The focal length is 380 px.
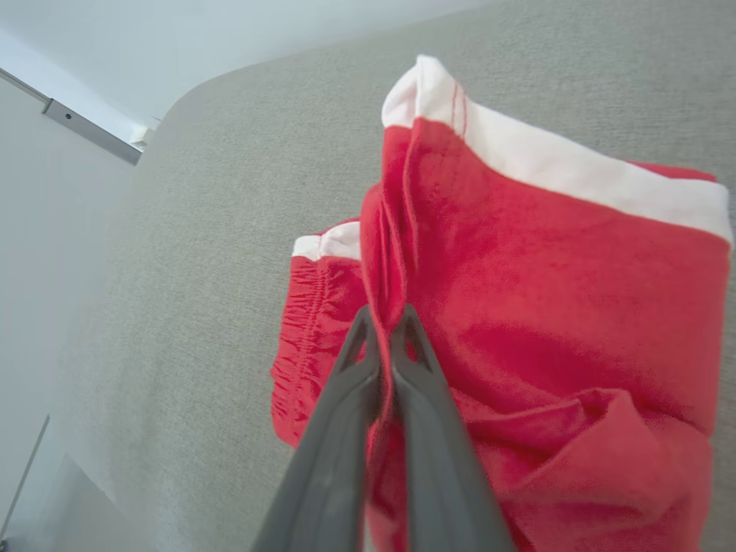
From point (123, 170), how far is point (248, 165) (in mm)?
952

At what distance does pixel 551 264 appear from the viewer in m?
0.14

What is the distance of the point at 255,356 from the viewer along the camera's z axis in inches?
10.27

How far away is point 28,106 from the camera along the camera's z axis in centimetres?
94.5

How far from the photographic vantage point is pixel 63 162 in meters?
1.01

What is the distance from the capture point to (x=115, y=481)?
1.076 ft

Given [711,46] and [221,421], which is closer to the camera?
[711,46]

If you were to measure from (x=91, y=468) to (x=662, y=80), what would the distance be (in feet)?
1.72

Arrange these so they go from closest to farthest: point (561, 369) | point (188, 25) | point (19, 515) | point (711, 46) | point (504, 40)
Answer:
point (561, 369) < point (711, 46) < point (504, 40) < point (188, 25) < point (19, 515)

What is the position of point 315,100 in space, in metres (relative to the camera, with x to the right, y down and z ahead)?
(-0.044, -0.152, 0.342)

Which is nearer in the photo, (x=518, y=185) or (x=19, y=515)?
(x=518, y=185)

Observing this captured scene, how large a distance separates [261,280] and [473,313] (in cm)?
18.2

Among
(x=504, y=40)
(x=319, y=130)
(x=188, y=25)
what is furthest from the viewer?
(x=188, y=25)

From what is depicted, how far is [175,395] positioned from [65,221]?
1002mm

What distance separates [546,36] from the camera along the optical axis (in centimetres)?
23.7

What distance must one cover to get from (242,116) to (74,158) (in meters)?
0.89

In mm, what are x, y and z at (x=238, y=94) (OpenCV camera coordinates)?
(-142, -200, 443)

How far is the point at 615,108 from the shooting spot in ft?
0.62

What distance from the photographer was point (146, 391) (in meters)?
0.34

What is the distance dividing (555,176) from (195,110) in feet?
1.58

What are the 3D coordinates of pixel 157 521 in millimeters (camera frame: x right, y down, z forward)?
(-159, 186, 279)

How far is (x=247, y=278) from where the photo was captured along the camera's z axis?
29.2cm

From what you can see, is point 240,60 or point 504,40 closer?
point 504,40
